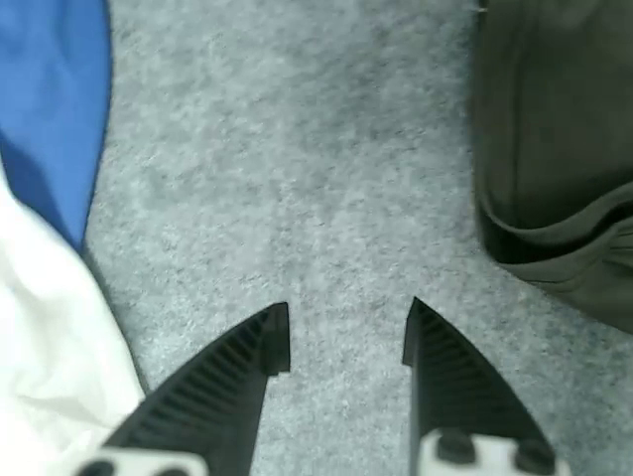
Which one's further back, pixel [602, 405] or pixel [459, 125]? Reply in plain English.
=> That would be pixel [602, 405].
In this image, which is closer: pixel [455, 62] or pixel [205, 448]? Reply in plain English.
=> Pixel [205, 448] is nearer.
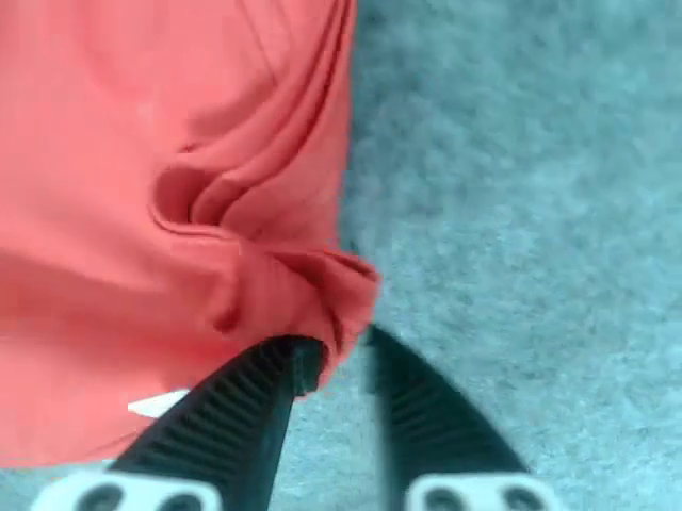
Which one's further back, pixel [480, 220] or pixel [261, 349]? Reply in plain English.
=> That would be pixel [480, 220].
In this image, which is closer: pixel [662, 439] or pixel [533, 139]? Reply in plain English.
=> Pixel [533, 139] is nearer.
